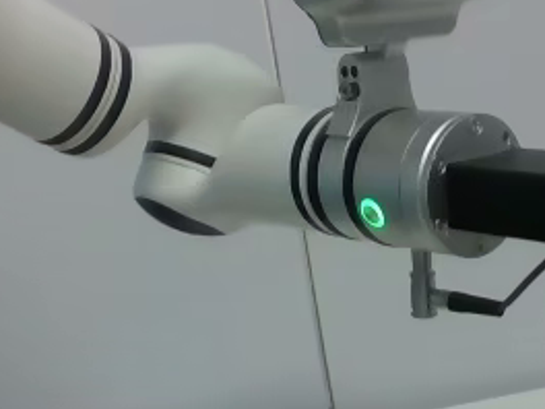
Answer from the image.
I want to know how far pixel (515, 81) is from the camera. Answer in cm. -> 86.2
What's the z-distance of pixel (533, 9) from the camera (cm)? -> 85.9
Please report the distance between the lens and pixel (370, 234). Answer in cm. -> 52.1
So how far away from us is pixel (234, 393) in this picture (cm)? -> 86.5
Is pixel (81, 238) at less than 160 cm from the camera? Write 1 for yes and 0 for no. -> 1
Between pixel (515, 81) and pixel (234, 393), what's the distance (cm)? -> 29.0
